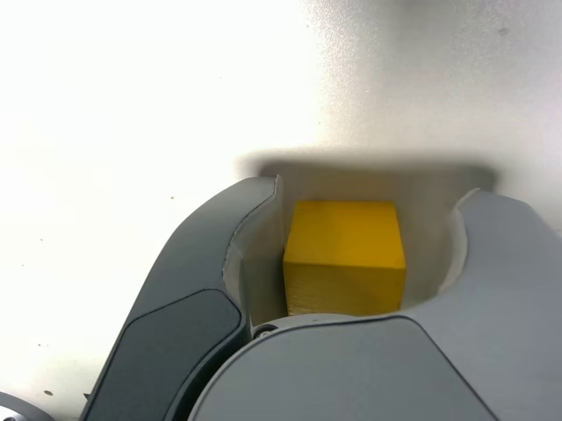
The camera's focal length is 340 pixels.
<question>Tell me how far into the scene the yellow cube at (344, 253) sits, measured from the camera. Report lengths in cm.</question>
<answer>11.5 cm</answer>
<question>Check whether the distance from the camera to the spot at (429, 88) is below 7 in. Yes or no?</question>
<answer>Yes</answer>
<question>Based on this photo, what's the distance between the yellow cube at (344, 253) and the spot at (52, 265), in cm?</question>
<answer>18.1 cm</answer>
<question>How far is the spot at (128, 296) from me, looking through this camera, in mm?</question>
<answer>208 mm</answer>
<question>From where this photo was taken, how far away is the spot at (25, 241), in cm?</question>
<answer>19.5 cm</answer>
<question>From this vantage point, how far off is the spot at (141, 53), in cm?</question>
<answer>12.2 cm</answer>
